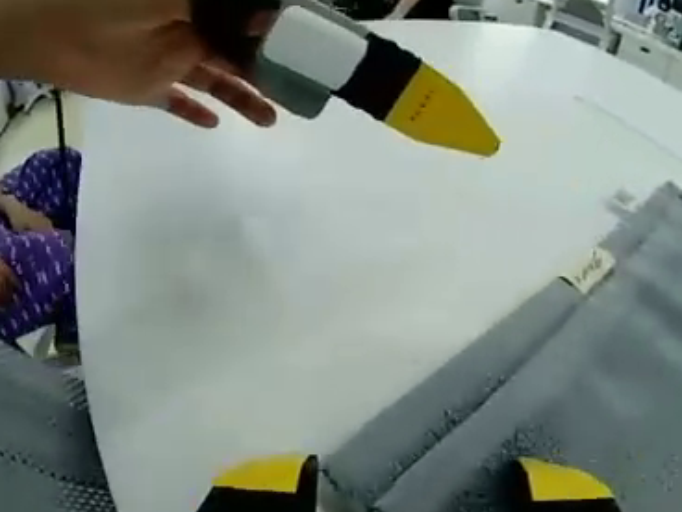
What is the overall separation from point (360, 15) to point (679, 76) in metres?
1.98

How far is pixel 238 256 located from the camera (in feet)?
0.66

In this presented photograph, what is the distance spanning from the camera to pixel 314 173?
10.20 inches

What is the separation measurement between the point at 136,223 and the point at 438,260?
0.19 m

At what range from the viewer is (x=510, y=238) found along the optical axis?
0.21 m

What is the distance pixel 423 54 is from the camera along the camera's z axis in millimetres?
507

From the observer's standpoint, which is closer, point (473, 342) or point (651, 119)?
point (473, 342)

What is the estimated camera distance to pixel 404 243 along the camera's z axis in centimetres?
20.7

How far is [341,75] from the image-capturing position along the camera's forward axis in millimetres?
121

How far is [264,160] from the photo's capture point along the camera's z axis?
0.898ft

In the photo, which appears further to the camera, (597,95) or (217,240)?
(597,95)

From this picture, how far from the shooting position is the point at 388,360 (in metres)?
0.15

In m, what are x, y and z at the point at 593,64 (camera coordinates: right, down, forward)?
(0.523, -0.431, 0.643)

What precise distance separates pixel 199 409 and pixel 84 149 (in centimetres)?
30.9

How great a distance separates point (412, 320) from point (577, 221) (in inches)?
5.68

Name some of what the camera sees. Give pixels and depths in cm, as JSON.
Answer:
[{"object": "grey towel", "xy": [668, 377], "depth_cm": 12.3}]

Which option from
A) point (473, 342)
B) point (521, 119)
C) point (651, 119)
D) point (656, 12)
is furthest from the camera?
point (656, 12)

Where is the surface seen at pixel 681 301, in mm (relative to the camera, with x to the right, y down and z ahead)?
(182, 23, 152)
